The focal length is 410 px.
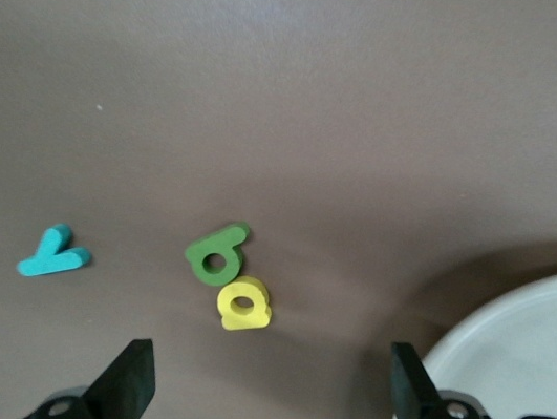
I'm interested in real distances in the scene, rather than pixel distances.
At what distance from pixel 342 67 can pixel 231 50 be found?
0.165 feet

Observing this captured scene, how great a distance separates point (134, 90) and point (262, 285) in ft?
0.36

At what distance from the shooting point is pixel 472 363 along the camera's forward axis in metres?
0.19

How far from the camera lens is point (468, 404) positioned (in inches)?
4.06

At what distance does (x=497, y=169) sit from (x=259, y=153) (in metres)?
0.11

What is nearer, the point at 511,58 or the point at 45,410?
the point at 45,410

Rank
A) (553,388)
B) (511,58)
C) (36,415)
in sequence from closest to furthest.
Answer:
(36,415), (511,58), (553,388)

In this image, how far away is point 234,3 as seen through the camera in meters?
0.18

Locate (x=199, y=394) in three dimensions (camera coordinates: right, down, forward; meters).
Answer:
(-0.043, 0.101, 0.226)

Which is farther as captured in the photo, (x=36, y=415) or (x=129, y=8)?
(x=129, y=8)

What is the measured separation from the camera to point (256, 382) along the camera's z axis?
0.22 m

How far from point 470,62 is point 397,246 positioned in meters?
0.09

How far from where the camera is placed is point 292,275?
0.20 m

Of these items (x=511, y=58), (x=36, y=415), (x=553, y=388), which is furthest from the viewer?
(x=553, y=388)

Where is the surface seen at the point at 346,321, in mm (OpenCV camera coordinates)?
(34, 57, 203)

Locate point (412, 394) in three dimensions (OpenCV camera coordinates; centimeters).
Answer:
(4.0, 5.5, 11.8)

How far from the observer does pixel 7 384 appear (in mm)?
243

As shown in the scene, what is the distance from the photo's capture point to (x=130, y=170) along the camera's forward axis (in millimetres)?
202

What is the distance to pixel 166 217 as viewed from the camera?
0.20m

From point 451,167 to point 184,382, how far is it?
7.05 inches

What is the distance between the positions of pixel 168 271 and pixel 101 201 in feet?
0.16

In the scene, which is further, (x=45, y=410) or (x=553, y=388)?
(x=553, y=388)

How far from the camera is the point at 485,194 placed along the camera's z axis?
179 mm
